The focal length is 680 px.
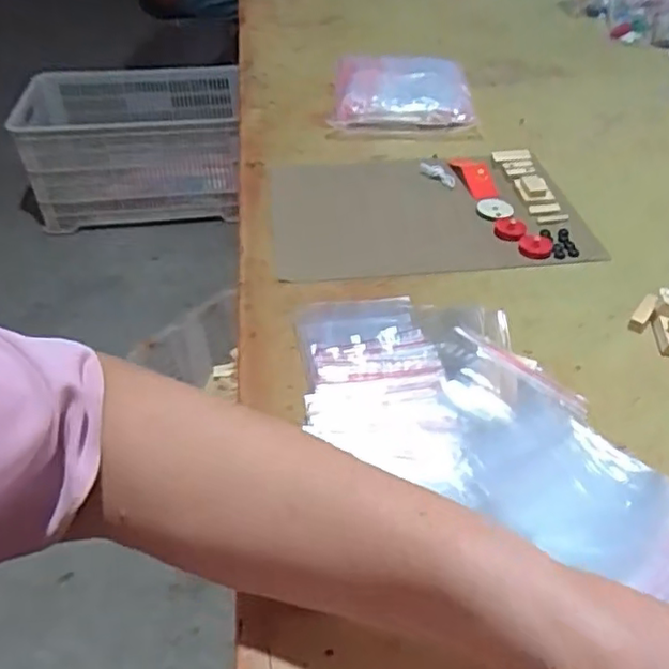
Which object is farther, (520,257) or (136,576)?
(136,576)

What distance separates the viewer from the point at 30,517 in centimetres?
31.2

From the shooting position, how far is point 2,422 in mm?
280

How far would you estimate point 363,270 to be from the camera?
581mm

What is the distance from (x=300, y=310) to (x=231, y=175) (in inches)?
64.06

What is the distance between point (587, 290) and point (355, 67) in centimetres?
51.9

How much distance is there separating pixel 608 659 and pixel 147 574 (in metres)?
1.114

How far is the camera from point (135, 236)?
218.0cm

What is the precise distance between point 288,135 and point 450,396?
49.2 centimetres

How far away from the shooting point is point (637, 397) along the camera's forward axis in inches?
17.94

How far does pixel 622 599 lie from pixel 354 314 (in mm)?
321

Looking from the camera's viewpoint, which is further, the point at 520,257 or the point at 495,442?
the point at 520,257

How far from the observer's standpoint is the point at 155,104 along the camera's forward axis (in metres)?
2.533

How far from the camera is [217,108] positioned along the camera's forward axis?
251.7cm

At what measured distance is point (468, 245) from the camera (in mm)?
600

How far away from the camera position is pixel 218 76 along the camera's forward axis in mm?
2476

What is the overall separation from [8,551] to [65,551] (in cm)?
100.9

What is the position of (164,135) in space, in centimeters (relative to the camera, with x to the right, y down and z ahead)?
(-47.3, -55.9, 193.2)

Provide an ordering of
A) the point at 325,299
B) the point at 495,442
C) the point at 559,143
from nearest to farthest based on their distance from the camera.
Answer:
the point at 495,442, the point at 325,299, the point at 559,143

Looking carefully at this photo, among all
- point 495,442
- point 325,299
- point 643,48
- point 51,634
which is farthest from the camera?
point 51,634

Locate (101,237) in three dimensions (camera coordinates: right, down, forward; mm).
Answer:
(-715, -303, 2160)

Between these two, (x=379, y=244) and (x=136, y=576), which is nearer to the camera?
(x=379, y=244)

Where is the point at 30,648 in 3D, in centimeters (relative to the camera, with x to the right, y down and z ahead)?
(-47.2, 48.9, 113.5)
